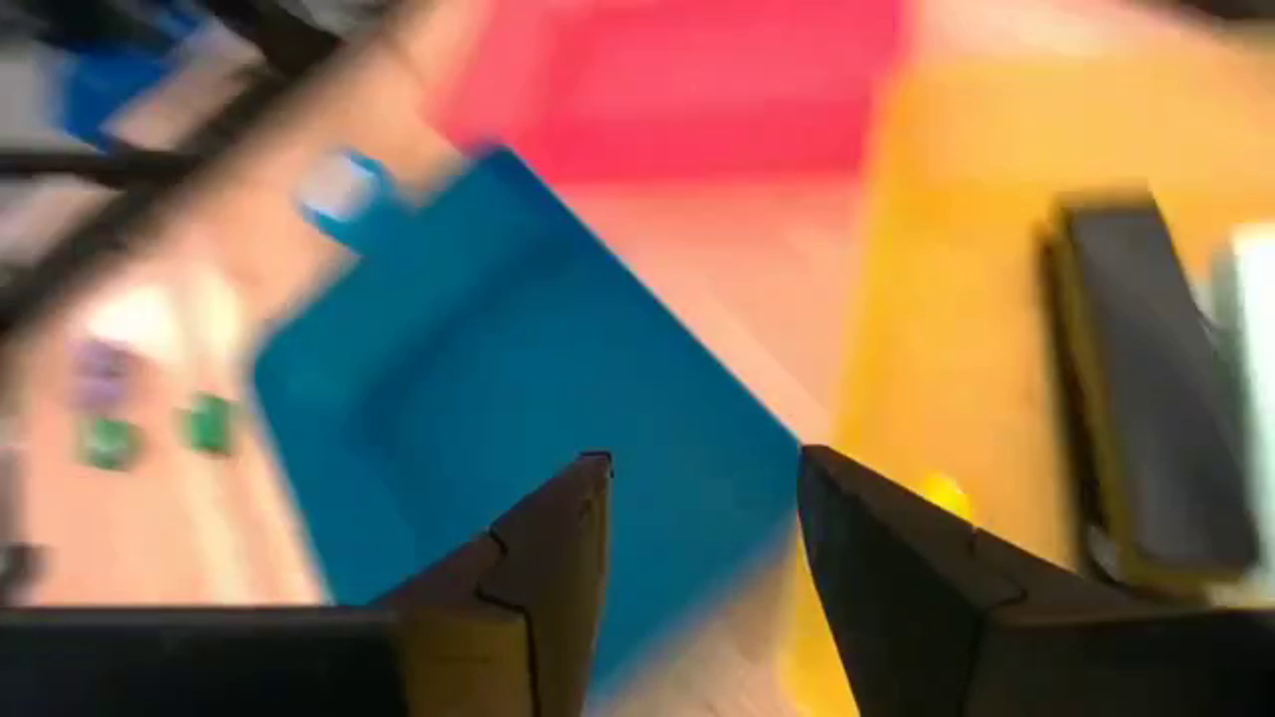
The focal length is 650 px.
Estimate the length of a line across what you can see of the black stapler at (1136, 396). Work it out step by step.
Real span ≈ 5.9 cm
Opposite edges: (1059, 408), (1235, 383)
Span in the image = √((1235 − 1059)² + (408 − 383)²) = 178 px
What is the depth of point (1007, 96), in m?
0.264
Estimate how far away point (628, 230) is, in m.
0.372
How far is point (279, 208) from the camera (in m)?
0.499
